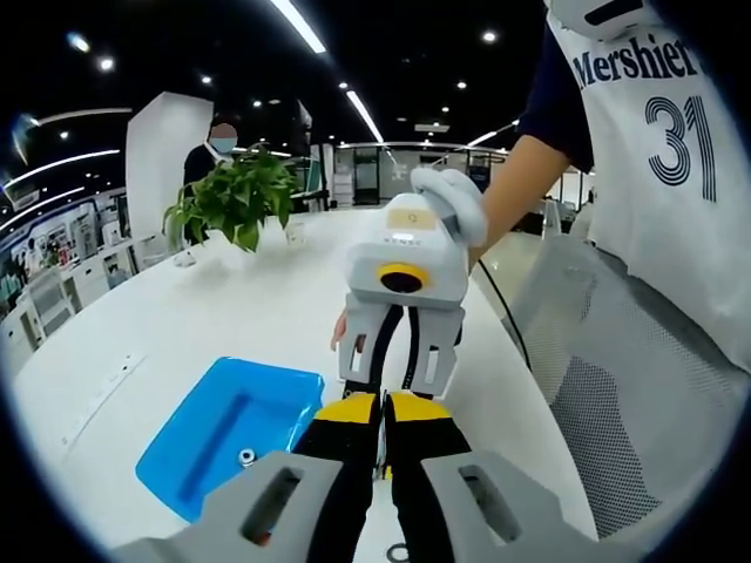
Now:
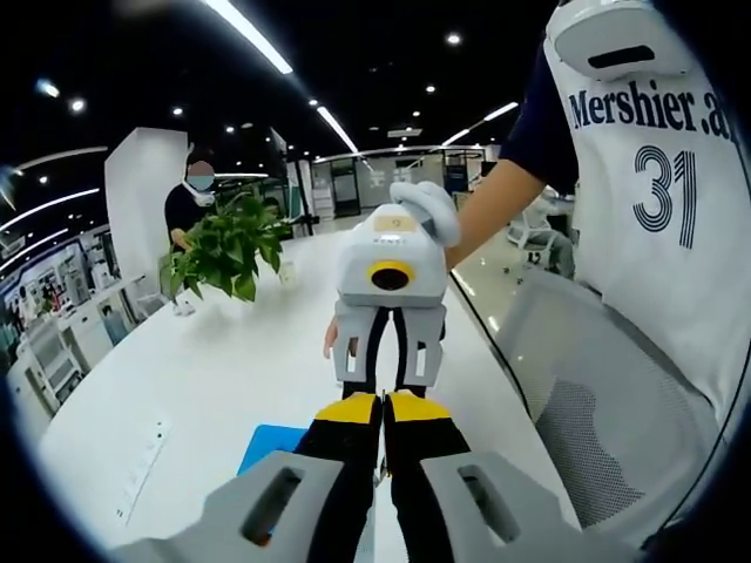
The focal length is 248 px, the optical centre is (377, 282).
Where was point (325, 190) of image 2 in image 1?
[346, 176]
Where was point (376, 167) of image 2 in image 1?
[399, 159]
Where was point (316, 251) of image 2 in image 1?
[329, 222]
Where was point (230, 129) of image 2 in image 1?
[257, 103]
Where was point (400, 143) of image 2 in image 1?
[426, 138]
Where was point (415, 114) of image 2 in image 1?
[444, 109]
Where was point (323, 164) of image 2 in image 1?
[347, 150]
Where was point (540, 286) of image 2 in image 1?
[559, 250]
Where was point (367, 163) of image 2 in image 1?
[391, 155]
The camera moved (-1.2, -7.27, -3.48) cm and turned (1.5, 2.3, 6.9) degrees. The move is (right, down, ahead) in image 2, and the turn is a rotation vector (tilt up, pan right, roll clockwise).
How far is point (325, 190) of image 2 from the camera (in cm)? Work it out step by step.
In image 1: (346, 176)
Lens distortion: too large to triangulate
Depth ≈ 512.8 cm
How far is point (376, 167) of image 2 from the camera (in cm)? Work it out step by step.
In image 1: (399, 159)
Lens distortion: too large to triangulate
Depth ≈ 504.2 cm
